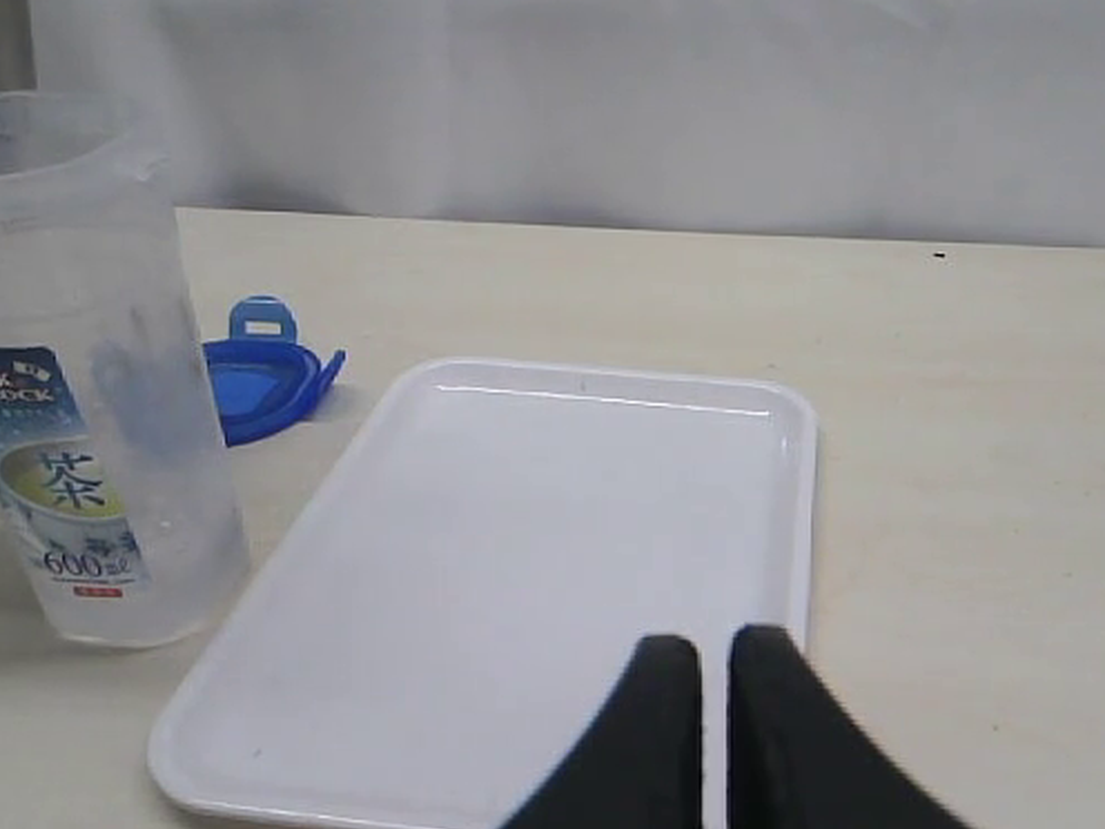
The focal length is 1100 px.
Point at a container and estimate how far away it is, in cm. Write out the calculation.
Location: (85, 388)
Edge pixels: (15, 93), (143, 647)
Apparent size = sqrt((143 - 15)**2 + (647 - 93)**2) = 569 px
Real size ~ 18.2 cm
Distance = focal length * real size / apparent size = 1100 * 18.2 / 569 = 35.2 cm
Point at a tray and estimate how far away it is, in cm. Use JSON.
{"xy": [520, 569], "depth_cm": 42.2}
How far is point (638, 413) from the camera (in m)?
0.518
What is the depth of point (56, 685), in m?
0.371
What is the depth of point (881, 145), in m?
0.667
